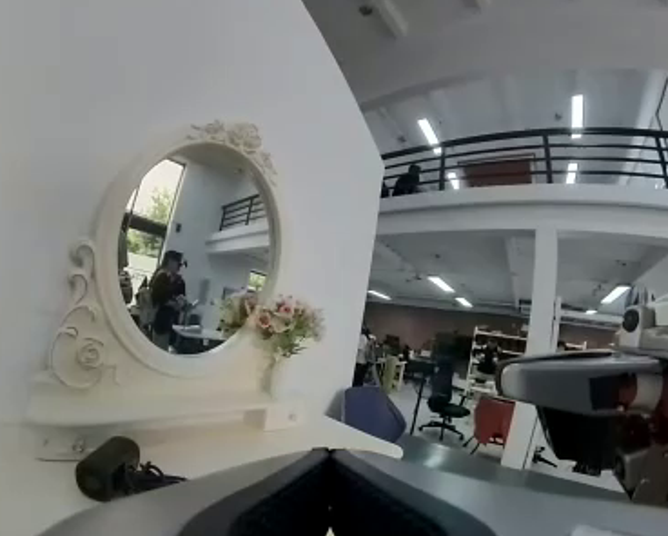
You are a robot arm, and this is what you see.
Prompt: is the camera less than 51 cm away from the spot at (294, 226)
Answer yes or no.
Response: no

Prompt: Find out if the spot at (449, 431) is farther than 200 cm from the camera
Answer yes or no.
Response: yes

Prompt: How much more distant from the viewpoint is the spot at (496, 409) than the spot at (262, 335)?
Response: roughly 178.6 cm

